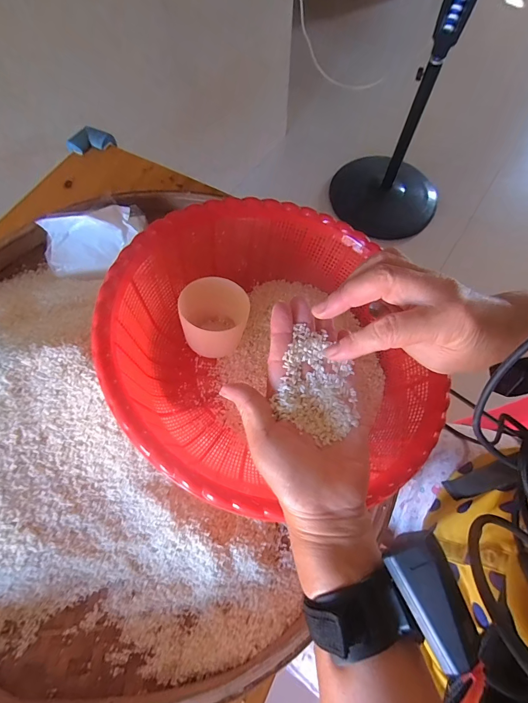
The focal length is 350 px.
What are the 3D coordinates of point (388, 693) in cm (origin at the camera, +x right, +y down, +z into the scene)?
(7.1, 19.4, 18.8)

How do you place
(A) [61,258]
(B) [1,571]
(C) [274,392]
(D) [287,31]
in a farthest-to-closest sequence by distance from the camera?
1. (D) [287,31]
2. (A) [61,258]
3. (B) [1,571]
4. (C) [274,392]

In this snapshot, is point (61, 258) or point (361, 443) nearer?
point (361, 443)

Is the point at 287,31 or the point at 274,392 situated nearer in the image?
the point at 274,392

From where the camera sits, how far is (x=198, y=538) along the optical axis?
1.242 ft

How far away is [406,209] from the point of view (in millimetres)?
1627

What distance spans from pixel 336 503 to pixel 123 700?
1.052ft

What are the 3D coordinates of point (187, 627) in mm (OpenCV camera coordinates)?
(-83, 302, 371)

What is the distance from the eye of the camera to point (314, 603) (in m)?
0.22

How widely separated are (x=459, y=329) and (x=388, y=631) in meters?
0.19

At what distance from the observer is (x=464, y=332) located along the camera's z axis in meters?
0.22

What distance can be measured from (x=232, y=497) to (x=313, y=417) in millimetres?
87

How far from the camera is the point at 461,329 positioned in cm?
22.2

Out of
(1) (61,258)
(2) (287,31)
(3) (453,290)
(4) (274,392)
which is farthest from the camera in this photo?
(2) (287,31)

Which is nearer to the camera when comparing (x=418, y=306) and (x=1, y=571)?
(x=418, y=306)

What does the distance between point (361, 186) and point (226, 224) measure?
4.611ft

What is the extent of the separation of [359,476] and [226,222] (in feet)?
1.12

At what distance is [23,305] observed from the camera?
47.5 cm

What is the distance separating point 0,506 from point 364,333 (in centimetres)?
41.0

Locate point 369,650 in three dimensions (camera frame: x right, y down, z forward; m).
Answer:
(0.062, 0.175, 0.194)

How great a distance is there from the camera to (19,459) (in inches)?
14.84

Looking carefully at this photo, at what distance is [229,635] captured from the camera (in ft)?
1.17

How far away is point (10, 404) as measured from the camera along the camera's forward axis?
37.3 centimetres
